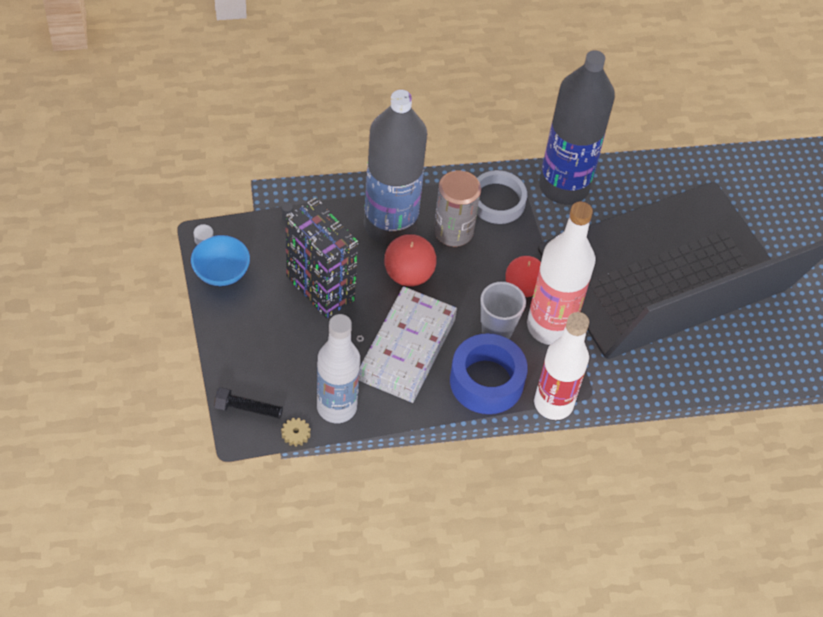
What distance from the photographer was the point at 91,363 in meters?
3.03

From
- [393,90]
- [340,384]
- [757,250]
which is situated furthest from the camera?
[393,90]

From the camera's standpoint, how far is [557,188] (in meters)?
2.40

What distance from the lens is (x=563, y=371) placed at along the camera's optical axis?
209.0 centimetres

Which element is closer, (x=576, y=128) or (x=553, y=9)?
(x=576, y=128)

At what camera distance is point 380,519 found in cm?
287.8

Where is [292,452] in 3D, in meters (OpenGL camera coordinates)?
(-0.176, -0.213, -2.158)

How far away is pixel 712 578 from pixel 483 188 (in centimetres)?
96.5

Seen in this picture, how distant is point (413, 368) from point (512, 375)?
0.507 feet

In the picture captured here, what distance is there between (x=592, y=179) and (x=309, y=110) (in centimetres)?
118.3

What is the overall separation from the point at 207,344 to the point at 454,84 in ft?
4.82

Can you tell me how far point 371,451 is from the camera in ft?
9.71

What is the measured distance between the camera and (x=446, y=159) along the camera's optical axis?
3.39 metres

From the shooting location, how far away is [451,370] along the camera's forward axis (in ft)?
7.28

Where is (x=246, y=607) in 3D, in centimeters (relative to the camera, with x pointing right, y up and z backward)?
(-31.4, -56.8, -276.2)

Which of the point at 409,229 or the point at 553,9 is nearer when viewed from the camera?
the point at 409,229

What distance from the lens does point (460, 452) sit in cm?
297.0
